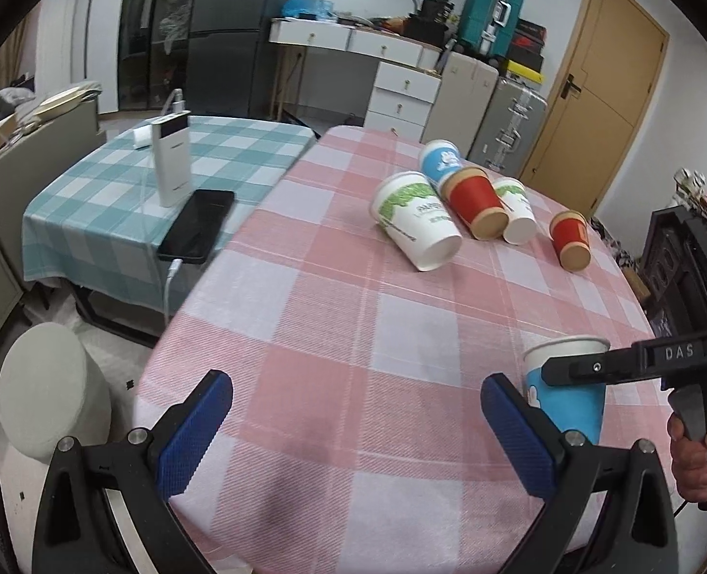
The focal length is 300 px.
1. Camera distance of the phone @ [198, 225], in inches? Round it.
15 in
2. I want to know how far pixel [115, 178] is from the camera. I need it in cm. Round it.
45 cm
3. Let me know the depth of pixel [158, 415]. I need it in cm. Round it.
15 cm
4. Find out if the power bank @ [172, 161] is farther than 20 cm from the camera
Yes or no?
yes
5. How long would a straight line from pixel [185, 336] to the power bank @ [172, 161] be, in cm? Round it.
34 cm
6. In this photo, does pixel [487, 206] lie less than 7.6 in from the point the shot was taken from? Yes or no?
no
